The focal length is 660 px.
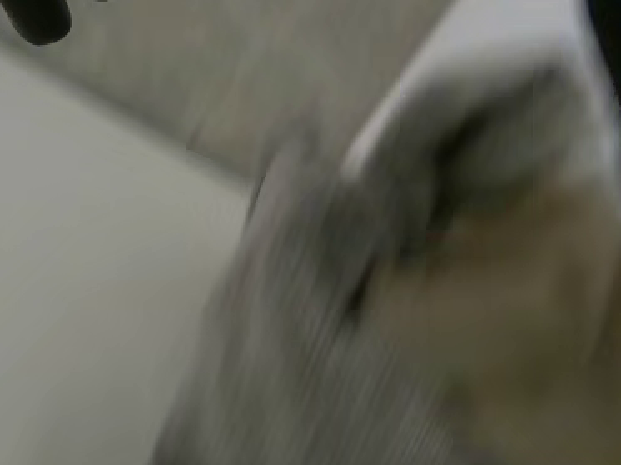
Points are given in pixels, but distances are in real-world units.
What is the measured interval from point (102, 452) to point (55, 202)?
19.1 cm

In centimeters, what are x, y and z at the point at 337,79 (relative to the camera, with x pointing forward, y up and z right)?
(62.2, 14.8, 2.6)

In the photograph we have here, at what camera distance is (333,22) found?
0.597 meters

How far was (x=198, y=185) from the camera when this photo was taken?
0.607m

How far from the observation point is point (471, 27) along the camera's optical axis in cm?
54.5

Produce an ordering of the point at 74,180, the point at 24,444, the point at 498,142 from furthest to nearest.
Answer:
the point at 74,180 → the point at 24,444 → the point at 498,142

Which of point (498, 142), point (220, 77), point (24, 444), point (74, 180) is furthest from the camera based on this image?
point (220, 77)

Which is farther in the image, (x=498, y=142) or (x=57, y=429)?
(x=57, y=429)

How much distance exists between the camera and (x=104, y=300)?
46.4 centimetres

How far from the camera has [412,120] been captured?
266mm

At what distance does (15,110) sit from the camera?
0.528 meters

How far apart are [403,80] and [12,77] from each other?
13.93 inches

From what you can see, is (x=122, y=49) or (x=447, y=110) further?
(x=122, y=49)

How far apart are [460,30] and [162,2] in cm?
26.4

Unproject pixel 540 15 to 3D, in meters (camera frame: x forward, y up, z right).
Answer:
(0.455, 0.153, 0.163)

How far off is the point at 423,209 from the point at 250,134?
397 millimetres

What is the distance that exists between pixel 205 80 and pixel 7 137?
0.184 metres

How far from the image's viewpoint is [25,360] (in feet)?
1.358

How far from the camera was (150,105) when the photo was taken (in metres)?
0.605

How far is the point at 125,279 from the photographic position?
486 mm

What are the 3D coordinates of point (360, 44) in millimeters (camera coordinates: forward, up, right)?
(610, 179, 47)

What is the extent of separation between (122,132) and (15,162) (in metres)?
0.116
